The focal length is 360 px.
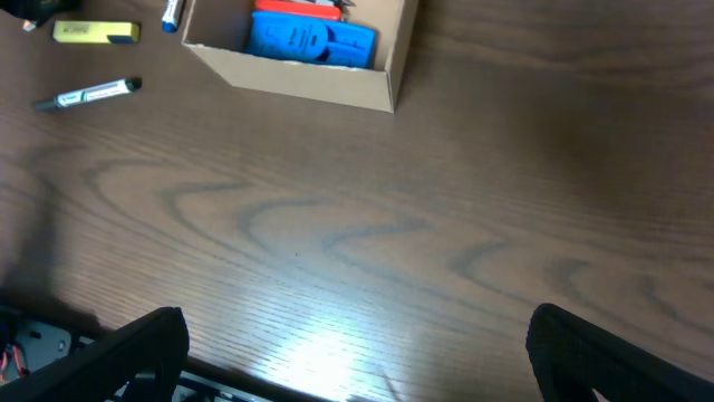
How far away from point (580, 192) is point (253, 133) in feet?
1.14

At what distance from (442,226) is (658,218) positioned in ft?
0.67

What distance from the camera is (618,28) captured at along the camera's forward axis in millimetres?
365

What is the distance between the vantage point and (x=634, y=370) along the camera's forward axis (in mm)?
62

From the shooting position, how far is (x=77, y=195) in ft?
1.43

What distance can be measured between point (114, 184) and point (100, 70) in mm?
148

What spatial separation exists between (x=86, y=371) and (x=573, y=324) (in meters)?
0.10

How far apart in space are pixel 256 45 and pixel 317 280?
0.880 ft

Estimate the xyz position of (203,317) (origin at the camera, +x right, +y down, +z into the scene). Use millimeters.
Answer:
(-165, 130, 396)

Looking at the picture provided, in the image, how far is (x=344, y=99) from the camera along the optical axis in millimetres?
381

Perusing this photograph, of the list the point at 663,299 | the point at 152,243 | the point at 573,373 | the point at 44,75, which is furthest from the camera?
the point at 44,75

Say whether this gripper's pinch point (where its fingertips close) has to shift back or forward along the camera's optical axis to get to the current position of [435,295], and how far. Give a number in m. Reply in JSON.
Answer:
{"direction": "forward", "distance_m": 0.269}

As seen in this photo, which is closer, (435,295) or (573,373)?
(573,373)

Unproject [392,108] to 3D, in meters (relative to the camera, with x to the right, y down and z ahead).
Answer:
(0.040, -0.094, 0.376)

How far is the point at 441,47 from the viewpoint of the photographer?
390 millimetres

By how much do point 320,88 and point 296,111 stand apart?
57 mm

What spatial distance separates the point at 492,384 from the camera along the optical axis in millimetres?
347

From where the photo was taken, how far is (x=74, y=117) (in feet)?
1.47

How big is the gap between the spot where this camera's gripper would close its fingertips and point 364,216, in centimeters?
28.8

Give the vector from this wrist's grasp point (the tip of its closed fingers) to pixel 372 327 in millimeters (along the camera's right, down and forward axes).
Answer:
(19, 96, 275)

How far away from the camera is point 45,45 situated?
464 mm

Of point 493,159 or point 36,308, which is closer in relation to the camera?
point 493,159

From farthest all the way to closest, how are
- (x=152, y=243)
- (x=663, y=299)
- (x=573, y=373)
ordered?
1. (x=152, y=243)
2. (x=663, y=299)
3. (x=573, y=373)

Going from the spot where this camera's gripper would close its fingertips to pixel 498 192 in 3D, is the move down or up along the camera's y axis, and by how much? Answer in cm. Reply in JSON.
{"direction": "up", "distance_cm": 4.2}

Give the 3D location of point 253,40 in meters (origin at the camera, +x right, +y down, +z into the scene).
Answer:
(-0.112, -0.178, 0.404)

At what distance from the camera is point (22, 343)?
1.281 ft

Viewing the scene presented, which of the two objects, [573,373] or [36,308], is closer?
[573,373]
